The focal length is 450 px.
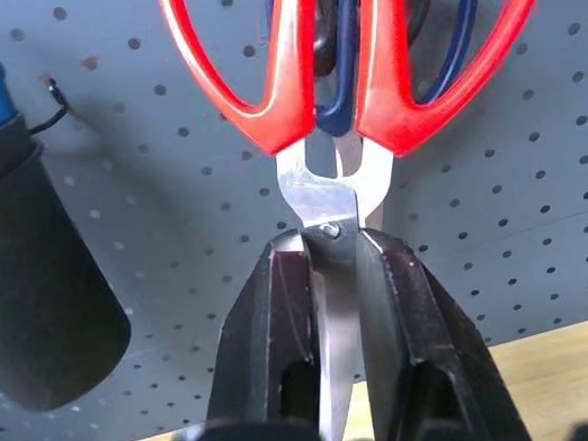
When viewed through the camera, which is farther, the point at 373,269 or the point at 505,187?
the point at 505,187

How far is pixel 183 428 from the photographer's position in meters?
0.36

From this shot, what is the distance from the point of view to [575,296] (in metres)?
0.30

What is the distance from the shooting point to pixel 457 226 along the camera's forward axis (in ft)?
0.87

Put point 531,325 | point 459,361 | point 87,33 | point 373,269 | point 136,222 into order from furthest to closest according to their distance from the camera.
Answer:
point 531,325
point 136,222
point 87,33
point 373,269
point 459,361

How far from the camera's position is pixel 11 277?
0.546 feet

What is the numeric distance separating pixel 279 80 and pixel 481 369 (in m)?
0.06

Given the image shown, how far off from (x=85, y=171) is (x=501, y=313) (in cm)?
28.1

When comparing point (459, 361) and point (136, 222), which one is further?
point (136, 222)

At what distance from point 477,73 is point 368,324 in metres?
0.06

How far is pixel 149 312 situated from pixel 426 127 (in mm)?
244

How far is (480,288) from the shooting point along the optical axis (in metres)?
0.29

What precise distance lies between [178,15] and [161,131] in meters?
0.13

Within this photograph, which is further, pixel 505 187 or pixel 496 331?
pixel 496 331

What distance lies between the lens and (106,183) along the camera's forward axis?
9.28 inches

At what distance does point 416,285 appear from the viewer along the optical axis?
77 mm

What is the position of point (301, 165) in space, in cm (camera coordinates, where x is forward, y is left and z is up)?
(10.2, -0.2, 1.3)

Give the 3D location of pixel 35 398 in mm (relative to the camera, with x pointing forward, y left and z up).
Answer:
(199, 116, -80)

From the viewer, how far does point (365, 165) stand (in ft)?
0.33

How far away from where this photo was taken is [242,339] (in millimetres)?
72

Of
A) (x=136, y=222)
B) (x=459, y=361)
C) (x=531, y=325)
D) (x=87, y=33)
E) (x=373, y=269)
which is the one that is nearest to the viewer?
(x=459, y=361)

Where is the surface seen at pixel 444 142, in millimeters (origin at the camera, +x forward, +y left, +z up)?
(232, -79, 41)

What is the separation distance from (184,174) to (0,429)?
0.936ft
